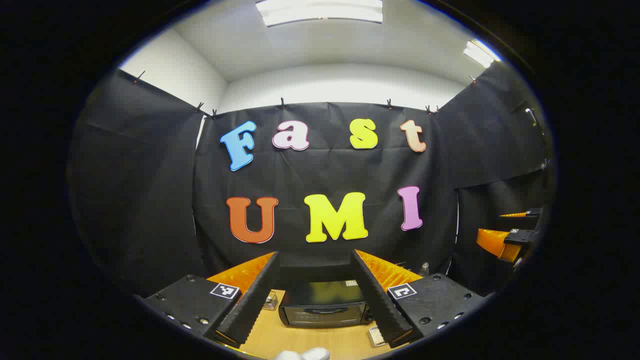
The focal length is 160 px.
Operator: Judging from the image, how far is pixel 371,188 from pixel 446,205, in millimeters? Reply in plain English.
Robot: Between pixel 371,188 and pixel 446,205, the distance is 509 mm.
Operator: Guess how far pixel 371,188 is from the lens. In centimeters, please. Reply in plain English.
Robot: The depth of pixel 371,188 is 79.5 cm.
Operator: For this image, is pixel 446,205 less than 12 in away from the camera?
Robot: No.
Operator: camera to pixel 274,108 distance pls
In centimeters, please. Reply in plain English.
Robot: Relative to the camera, pixel 274,108 sits at a depth of 90.2 cm.
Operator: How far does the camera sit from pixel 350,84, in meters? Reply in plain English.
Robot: From the viewpoint of this photo, pixel 350,84 is 1.325 m away.
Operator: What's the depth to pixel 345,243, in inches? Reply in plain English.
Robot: Pixel 345,243 appears at a camera distance of 27.8 in.
